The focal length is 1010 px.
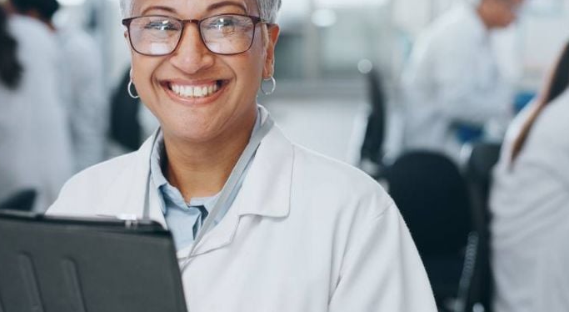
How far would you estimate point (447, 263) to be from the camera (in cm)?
293

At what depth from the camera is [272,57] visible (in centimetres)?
126

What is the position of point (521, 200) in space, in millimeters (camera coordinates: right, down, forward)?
(573, 107, 2495)

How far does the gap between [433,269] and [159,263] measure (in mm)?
2071

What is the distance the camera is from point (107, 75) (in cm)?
634

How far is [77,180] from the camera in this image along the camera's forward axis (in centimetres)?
129

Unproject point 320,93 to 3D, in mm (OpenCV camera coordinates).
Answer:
(330, -582, 9421)

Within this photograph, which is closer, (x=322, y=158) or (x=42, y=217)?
(x=42, y=217)

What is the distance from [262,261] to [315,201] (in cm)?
9

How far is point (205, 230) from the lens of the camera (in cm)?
117

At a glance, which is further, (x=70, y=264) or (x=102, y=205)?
(x=102, y=205)

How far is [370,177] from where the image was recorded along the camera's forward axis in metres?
1.19

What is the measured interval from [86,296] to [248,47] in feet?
1.16

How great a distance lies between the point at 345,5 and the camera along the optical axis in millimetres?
9415

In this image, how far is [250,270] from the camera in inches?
44.9

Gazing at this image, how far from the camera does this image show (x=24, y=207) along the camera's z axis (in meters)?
2.34

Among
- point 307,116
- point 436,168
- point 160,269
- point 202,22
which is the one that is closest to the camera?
point 160,269

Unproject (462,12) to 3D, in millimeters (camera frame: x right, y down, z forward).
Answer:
(774, -622, 4461)

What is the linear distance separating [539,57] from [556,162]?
5.25m

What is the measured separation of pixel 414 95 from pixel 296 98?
490 centimetres

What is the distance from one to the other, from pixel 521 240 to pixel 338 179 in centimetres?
144

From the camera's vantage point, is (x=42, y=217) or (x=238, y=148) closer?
(x=42, y=217)

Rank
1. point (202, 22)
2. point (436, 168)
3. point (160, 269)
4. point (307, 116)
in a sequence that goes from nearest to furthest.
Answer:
1. point (160, 269)
2. point (202, 22)
3. point (436, 168)
4. point (307, 116)
